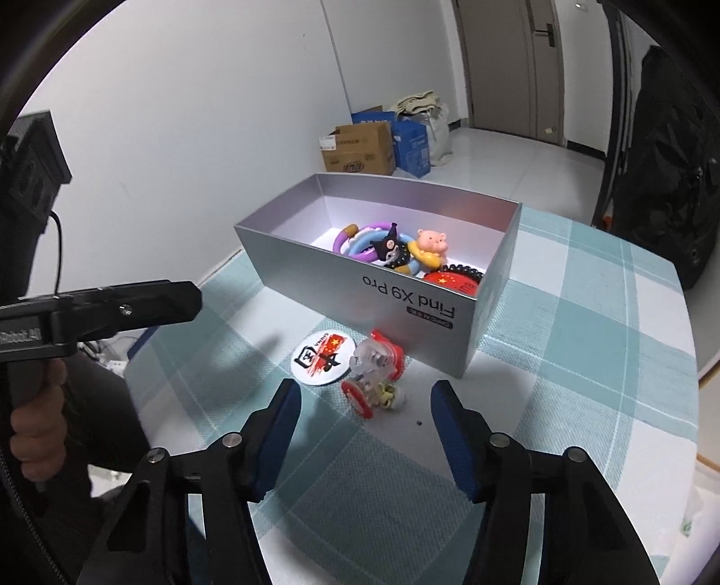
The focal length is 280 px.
In the comparison between the point at (x=395, y=534) and the point at (x=411, y=105), the closer to the camera is the point at (x=395, y=534).
Between the point at (x=549, y=328) and the point at (x=400, y=435), the one that lies farther from the camera is the point at (x=549, y=328).
In camera coordinates, the point at (x=570, y=373) has a depth of 12.7 centimetres.
Of the point at (x=292, y=280) and the point at (x=493, y=259), the more distant from the viewpoint is the point at (x=292, y=280).
The actual distance between the point at (x=400, y=435) and the point at (x=411, y=105) is close to 142.5 centimetres.
